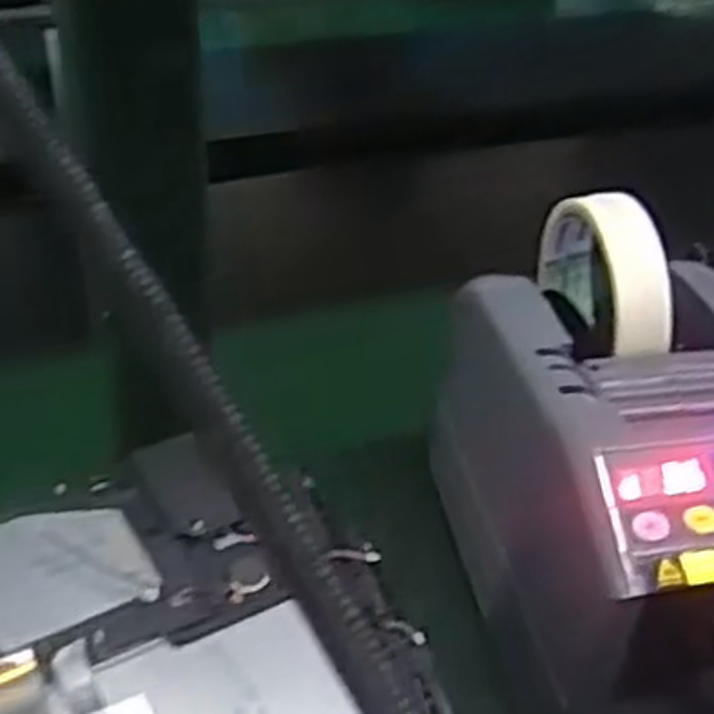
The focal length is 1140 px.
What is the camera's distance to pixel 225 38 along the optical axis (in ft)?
4.81

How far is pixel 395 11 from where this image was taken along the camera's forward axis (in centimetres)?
144.0

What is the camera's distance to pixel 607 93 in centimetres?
138.7

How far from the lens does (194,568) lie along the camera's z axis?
0.29 meters

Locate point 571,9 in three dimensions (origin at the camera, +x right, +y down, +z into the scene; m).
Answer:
(0.264, -0.426, 1.365)

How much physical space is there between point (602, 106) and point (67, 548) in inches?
47.97

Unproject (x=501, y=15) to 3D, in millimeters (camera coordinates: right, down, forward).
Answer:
(181, -428, 1398)

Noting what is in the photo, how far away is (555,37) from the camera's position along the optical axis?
54.79 inches

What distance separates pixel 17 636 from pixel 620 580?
170 millimetres

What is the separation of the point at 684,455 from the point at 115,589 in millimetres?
180

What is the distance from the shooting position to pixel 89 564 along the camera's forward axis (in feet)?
0.96

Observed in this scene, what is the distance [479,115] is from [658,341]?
1098 mm

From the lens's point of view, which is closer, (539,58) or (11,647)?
(11,647)

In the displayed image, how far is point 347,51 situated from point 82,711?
130.2cm

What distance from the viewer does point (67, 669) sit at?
26.9 cm

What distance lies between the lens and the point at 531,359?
40.1 centimetres

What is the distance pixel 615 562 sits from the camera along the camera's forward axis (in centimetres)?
34.2

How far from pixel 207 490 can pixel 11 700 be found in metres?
0.08

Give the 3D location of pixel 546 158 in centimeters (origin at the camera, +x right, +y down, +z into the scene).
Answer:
(24.7, -25.9, 146.3)
